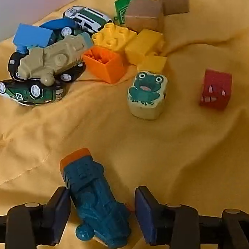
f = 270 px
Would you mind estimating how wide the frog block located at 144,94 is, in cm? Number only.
2.7
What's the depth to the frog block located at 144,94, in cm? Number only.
18.6
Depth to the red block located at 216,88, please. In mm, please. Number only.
172
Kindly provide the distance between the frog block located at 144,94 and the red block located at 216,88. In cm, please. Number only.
5.1
